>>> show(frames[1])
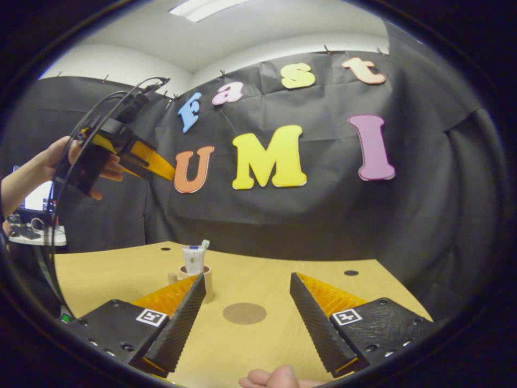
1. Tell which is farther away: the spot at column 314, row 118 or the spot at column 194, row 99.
spot at column 194, row 99
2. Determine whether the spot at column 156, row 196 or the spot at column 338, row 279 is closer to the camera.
spot at column 338, row 279
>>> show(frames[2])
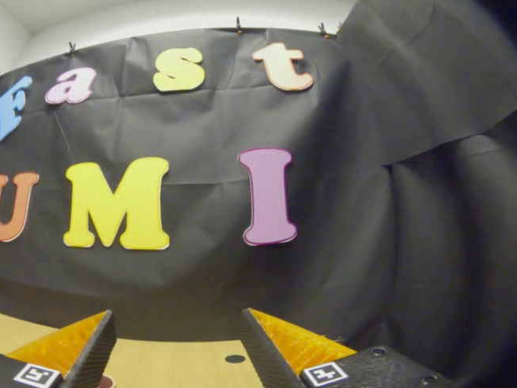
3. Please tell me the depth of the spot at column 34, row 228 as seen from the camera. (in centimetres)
56.2
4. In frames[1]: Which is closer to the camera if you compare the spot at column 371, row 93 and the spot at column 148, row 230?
spot at column 371, row 93
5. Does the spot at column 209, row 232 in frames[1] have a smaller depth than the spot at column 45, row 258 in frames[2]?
No.
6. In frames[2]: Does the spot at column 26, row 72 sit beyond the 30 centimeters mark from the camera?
Yes.
